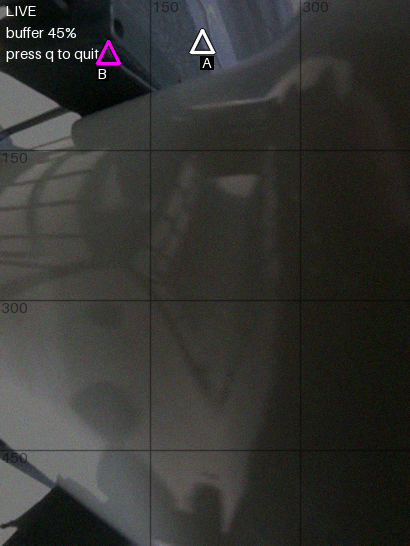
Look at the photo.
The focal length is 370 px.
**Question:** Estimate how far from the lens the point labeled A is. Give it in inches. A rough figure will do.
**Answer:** 52 in

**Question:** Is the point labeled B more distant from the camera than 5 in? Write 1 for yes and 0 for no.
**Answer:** 0

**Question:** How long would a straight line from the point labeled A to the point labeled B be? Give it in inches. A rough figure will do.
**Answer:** 59 in

